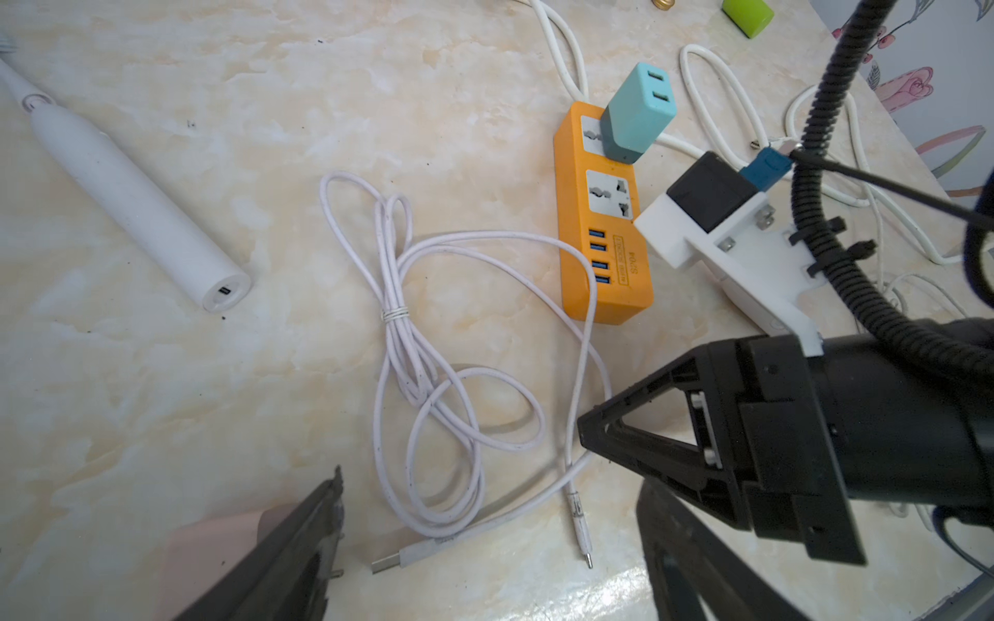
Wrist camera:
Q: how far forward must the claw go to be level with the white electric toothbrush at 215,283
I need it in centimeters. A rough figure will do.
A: 9 centimeters
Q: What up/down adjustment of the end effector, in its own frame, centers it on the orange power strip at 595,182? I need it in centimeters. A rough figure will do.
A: up: 5 centimeters
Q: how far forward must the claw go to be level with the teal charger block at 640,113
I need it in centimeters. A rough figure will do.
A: 19 centimeters
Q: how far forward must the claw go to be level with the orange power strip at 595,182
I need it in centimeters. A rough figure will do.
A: 19 centimeters
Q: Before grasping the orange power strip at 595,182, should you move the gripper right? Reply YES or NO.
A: YES
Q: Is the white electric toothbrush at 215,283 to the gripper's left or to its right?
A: left
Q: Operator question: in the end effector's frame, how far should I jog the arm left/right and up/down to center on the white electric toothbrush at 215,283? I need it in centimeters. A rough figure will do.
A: left: 13 centimeters / up: 2 centimeters
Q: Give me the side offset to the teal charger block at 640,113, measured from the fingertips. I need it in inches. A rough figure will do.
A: right: 4 inches
